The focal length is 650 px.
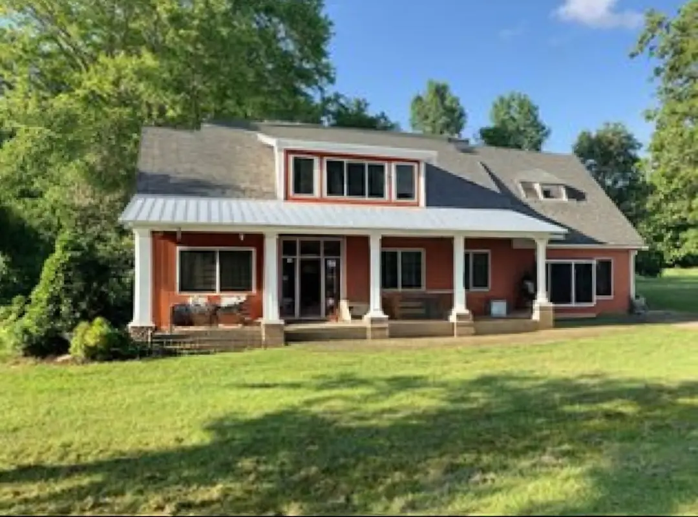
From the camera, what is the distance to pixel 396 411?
8414 mm

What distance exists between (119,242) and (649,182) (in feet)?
68.1

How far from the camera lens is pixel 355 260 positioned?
764 inches

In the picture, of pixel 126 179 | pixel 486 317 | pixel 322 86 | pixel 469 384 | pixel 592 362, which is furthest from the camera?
pixel 322 86

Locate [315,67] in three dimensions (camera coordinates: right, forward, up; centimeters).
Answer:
(-179, 3484, 1029)

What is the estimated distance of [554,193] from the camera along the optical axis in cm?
2453

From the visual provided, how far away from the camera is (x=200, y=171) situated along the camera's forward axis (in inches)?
769

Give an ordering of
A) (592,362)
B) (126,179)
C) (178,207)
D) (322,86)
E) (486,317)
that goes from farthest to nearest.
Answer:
(322,86), (126,179), (486,317), (178,207), (592,362)

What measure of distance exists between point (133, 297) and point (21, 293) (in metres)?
8.19

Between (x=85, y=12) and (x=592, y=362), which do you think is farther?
(x=85, y=12)

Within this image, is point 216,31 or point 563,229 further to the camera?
point 216,31

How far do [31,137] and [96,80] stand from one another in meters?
3.72

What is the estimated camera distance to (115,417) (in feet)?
27.1

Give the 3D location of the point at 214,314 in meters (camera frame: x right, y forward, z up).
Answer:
(-3.44, 16.50, -1.43)

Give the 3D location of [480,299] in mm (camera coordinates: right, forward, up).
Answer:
(4256, 20922, -1328)

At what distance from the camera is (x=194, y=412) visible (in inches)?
333

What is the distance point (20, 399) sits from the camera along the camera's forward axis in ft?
30.9

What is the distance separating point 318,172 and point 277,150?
4.44 feet

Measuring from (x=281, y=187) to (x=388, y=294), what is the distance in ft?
14.8

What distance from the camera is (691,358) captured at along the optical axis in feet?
40.8

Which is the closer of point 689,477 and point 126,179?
point 689,477

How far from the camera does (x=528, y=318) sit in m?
18.7

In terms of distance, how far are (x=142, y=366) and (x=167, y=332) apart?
8.83ft
